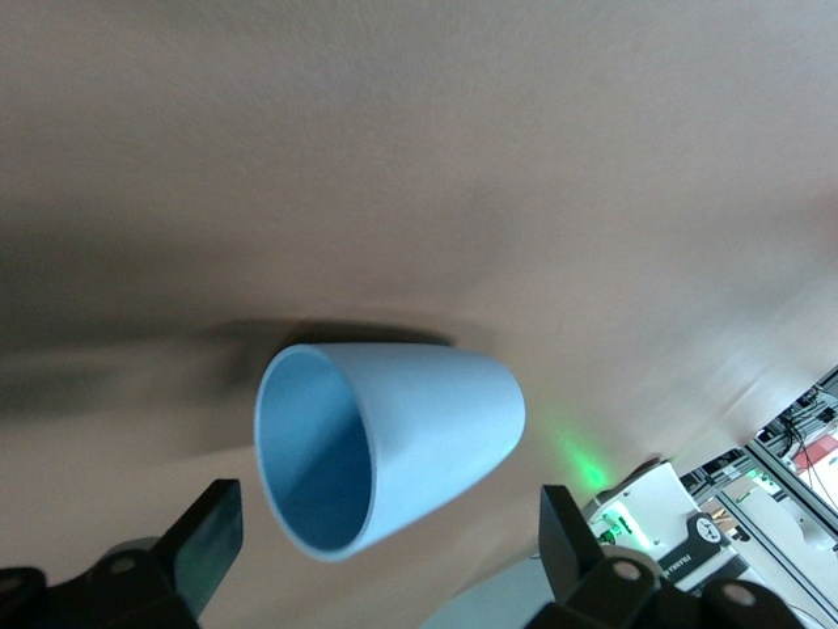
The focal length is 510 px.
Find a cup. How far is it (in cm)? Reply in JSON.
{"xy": [376, 433], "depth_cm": 16.0}
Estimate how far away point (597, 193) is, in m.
0.238
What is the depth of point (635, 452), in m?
0.698
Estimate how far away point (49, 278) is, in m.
0.137
